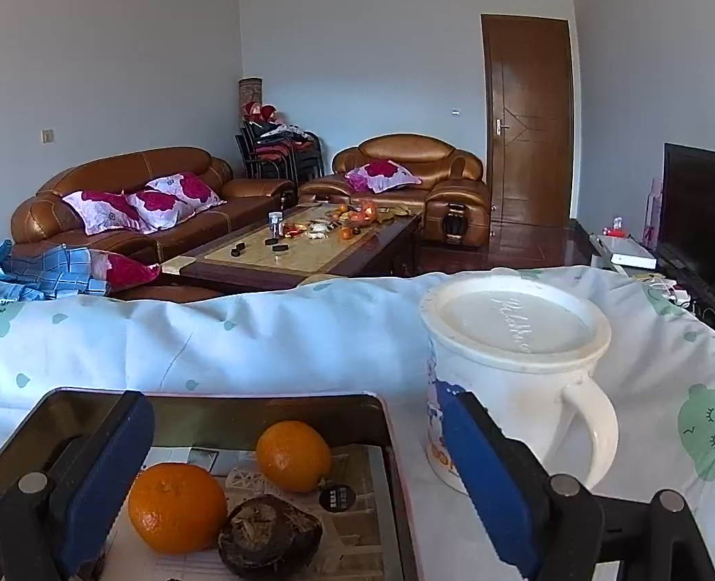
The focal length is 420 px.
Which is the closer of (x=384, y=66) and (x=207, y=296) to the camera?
(x=207, y=296)

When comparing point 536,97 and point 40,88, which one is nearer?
point 40,88

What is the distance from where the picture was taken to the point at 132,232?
2062 millimetres

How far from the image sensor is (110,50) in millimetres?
2478

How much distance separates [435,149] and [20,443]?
12.643 ft

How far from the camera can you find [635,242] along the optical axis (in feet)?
5.578

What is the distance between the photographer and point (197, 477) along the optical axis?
0.171 meters

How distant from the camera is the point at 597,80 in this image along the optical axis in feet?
9.588

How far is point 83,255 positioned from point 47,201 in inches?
45.42

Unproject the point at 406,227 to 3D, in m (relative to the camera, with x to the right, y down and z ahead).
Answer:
(0.255, -0.319, 2.141)

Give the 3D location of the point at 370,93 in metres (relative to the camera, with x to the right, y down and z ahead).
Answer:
(0.184, -1.988, 3.953)

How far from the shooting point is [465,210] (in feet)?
10.127

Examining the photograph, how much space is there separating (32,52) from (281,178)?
2344 millimetres

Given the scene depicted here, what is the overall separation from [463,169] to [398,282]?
3508mm

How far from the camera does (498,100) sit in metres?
3.709

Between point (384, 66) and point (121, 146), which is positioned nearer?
point (121, 146)

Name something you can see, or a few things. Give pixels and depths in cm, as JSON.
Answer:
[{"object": "dark wrinkled fruit", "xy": [271, 538], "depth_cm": 15.1}, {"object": "pink-rimmed tin", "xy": [404, 500], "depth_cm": 15.1}]

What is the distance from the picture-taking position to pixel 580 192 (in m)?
3.718
